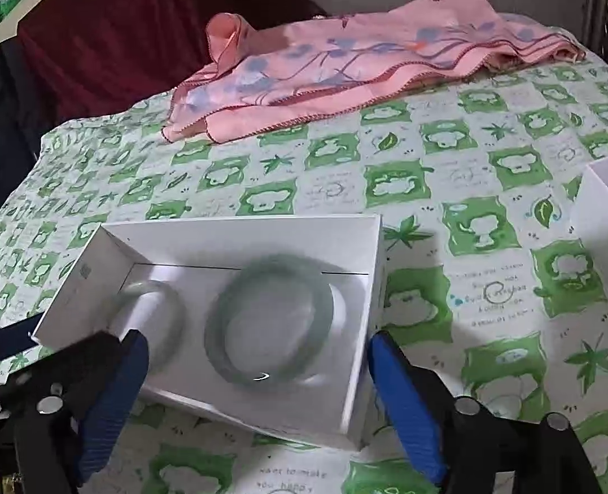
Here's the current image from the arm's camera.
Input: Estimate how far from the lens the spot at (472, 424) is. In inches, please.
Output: About 2.7 in from the camera.
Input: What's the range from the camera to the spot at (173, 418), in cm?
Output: Around 15.3 cm.
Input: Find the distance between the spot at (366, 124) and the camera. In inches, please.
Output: It's about 11.1 in away.
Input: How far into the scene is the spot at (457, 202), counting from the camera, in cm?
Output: 20.2 cm.
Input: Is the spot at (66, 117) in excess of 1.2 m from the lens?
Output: No.
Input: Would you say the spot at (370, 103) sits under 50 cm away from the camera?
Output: Yes.
